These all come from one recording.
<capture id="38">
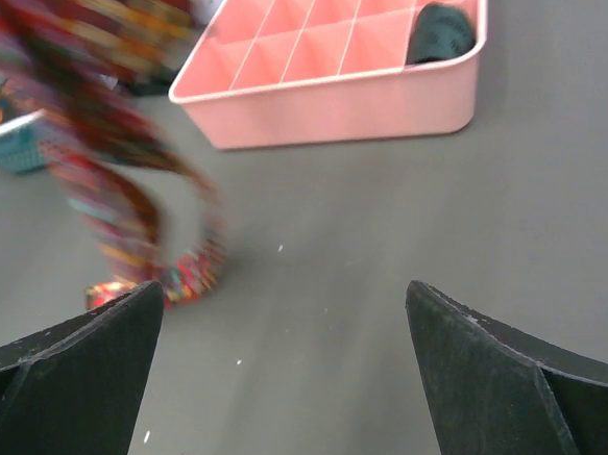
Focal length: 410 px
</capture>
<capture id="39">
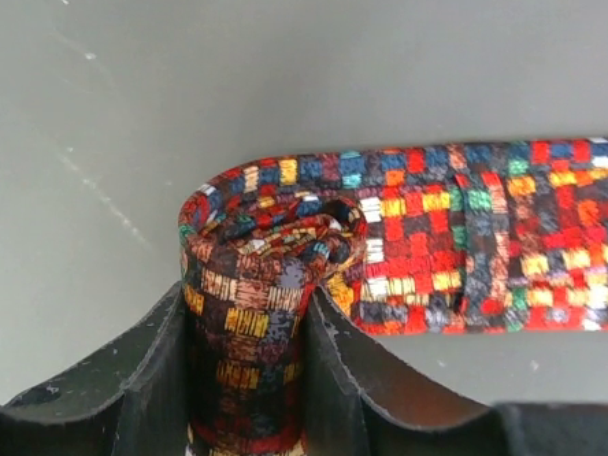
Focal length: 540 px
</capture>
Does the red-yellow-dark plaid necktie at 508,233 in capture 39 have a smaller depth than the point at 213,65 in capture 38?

Yes

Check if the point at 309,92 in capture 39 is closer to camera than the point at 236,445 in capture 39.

No

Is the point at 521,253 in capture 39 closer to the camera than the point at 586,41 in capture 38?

Yes

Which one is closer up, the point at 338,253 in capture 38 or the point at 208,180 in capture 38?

The point at 338,253 in capture 38

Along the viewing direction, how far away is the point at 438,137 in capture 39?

Around 18.4 cm

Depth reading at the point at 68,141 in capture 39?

Around 16.7 cm

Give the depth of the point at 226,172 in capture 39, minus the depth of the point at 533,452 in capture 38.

8.9 cm

